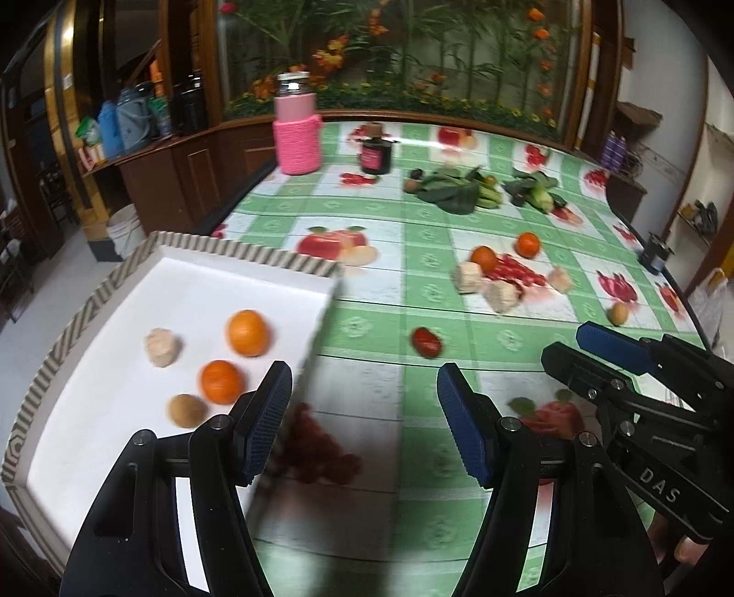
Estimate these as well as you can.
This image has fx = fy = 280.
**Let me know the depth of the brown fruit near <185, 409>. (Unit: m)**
about 0.145 m

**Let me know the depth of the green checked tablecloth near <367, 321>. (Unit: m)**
about 0.236 m

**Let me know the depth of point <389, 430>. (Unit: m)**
about 0.169 m

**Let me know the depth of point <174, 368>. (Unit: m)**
about 0.181 m

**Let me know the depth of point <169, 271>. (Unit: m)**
about 0.253 m

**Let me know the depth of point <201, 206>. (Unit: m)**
about 1.266 m

